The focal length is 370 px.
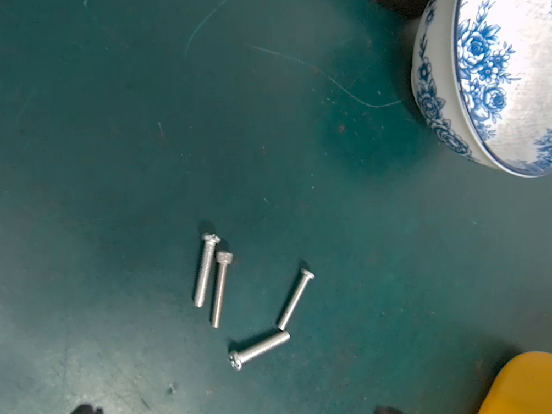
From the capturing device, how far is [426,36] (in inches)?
7.52

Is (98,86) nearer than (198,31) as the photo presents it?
Yes

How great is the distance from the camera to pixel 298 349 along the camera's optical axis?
199 mm

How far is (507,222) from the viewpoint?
277 mm

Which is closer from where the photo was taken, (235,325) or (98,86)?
(98,86)

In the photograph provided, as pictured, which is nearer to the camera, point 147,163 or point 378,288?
point 147,163

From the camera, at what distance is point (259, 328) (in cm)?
18.9

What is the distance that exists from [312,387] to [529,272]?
0.19 m

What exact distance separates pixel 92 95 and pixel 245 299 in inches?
4.51

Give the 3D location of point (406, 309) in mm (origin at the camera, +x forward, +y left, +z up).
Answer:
(234, -78, -59)

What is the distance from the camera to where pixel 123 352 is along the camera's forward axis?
0.16 meters

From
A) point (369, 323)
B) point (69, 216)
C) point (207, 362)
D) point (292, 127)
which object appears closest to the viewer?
point (69, 216)

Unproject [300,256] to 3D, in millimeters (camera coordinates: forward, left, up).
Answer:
(201, -12, -25)

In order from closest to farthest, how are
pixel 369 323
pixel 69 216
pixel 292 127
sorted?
1. pixel 69 216
2. pixel 292 127
3. pixel 369 323

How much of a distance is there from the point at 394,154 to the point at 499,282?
4.79 inches

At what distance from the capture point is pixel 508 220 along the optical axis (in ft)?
0.91

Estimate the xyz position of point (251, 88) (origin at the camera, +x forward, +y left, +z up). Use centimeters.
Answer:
(19.0, 1.4, 5.6)

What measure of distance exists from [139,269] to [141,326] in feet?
0.08

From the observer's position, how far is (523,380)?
0.25 meters

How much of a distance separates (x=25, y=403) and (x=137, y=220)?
0.276 feet

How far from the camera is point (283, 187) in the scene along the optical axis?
0.20 metres

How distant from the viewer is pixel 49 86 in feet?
0.49

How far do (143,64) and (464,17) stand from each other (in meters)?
0.19
